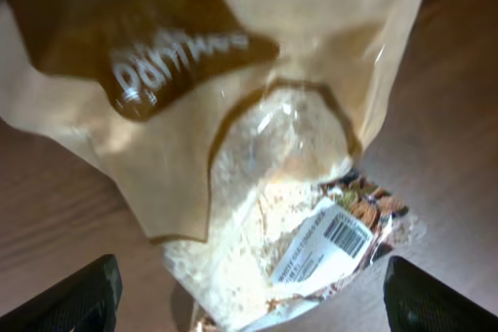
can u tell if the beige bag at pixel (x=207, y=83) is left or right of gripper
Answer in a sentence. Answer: To grasp the beige bag at pixel (x=207, y=83), the jaws have to slide left.
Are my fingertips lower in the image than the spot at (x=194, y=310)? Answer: No.
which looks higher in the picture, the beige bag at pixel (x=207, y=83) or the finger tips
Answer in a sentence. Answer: The beige bag at pixel (x=207, y=83) is higher in the picture.
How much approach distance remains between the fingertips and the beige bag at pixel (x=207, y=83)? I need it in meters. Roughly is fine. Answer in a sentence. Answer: Projected onto the approach axis, the distance from the fingertips to the beige bag at pixel (x=207, y=83) comes to 0.03 meters.
